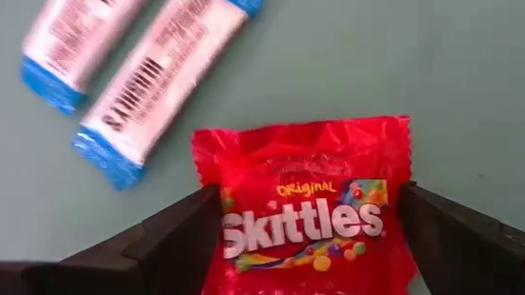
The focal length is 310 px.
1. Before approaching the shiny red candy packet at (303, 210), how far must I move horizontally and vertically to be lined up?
left: 0.003 m and down: 0.000 m
